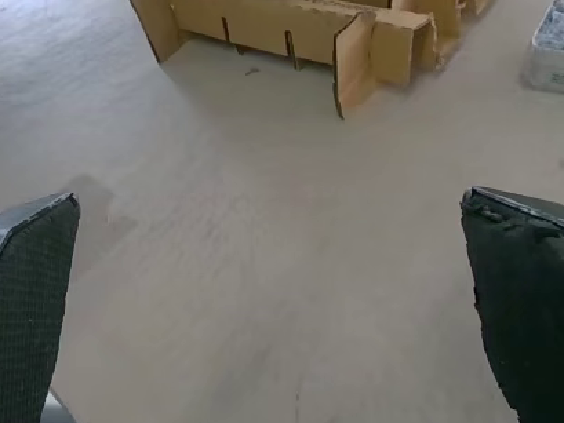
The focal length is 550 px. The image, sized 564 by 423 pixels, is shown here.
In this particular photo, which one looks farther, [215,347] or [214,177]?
[214,177]

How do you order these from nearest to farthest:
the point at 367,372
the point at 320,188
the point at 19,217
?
1. the point at 19,217
2. the point at 367,372
3. the point at 320,188

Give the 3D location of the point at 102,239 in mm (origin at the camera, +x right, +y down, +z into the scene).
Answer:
(-84, 13, 248)

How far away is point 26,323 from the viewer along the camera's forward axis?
0.241 ft

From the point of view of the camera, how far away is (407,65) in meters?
0.26

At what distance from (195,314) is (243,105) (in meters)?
0.13

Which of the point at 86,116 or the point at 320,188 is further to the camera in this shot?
the point at 86,116

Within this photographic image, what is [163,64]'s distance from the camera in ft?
1.10

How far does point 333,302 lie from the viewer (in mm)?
205

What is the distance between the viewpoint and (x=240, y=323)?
0.677ft

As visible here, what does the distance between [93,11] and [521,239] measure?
40.1 centimetres

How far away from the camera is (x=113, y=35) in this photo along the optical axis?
0.37 m

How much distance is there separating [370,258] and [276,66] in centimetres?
14.4

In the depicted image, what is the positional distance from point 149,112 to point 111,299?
12.5 cm

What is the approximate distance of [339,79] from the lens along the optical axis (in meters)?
0.25

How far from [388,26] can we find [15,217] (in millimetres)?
210

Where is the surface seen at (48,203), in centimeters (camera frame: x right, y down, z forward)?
(-3.9, -0.1, 8.7)

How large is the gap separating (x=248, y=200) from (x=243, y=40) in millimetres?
113

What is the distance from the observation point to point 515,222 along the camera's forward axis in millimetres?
87

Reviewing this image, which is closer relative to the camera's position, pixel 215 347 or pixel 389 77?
pixel 215 347

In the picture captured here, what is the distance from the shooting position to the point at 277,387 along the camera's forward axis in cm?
18.7

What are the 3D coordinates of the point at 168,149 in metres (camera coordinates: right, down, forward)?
(-0.060, -0.033, 0.281)

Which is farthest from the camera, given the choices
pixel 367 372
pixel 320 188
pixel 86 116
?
pixel 86 116
